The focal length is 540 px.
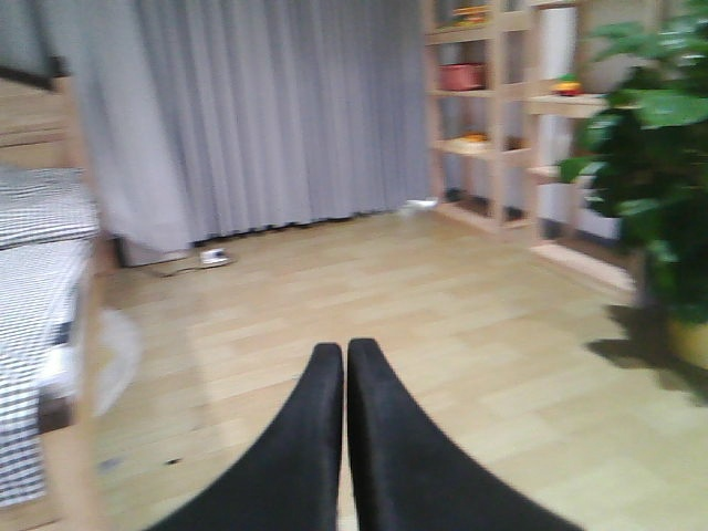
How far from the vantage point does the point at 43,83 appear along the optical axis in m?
2.671

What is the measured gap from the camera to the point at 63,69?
2690mm

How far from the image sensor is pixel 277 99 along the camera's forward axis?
3008 mm

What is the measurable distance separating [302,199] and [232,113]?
0.617 m

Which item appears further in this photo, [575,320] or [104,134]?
[104,134]

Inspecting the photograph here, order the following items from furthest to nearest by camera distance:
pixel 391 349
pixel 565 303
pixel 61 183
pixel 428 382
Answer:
pixel 61 183 → pixel 565 303 → pixel 391 349 → pixel 428 382

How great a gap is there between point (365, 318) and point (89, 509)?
3.729 ft

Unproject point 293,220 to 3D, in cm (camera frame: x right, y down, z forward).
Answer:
(-29.1, -12.4, 318.8)

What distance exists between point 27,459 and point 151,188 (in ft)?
7.080

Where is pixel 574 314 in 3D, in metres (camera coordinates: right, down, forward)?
(0.804, 0.253, 1.933)

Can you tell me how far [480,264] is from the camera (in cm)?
244.1

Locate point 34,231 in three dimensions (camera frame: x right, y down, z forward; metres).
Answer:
(-1.080, -0.036, 1.938)

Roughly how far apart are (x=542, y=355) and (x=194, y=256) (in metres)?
2.132

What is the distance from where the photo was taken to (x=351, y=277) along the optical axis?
97.05 inches

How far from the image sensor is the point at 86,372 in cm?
132.8

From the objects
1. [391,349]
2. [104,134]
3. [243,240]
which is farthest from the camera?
[243,240]

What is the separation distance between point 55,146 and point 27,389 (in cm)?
202.3

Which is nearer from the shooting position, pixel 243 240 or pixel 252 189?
pixel 252 189

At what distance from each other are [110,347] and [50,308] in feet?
2.794

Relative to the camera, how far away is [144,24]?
2.946 m

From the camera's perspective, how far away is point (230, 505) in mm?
63

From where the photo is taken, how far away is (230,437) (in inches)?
64.79

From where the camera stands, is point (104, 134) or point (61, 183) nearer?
point (61, 183)
